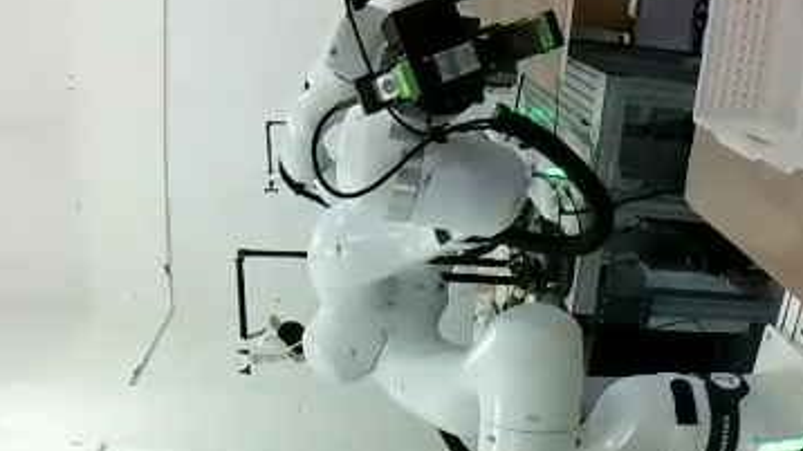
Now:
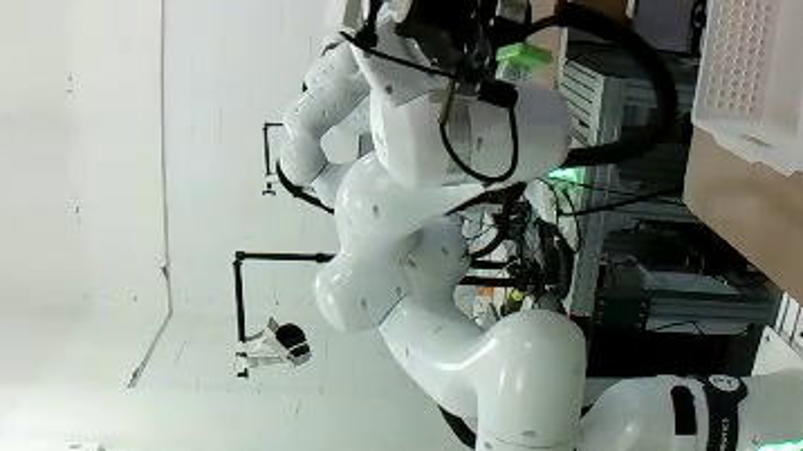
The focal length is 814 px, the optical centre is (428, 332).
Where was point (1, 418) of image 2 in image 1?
[2, 416]
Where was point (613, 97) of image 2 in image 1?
[615, 96]
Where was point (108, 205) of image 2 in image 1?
[110, 203]
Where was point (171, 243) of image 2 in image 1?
[173, 241]
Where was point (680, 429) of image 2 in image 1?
[682, 427]
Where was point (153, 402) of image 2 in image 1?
[155, 399]
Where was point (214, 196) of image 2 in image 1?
[215, 194]
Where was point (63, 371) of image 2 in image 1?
[65, 369]
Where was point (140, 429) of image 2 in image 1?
[141, 427]
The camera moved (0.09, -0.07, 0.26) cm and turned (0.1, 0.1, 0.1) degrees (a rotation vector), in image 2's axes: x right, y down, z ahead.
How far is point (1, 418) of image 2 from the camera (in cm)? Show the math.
In image 1: (2, 416)
Lens distortion: too large to triangulate
Estimated depth ≈ 332.7 cm
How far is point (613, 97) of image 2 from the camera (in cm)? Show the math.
In image 1: (615, 96)
Lens distortion: too large to triangulate
Estimated depth ≈ 181.0 cm
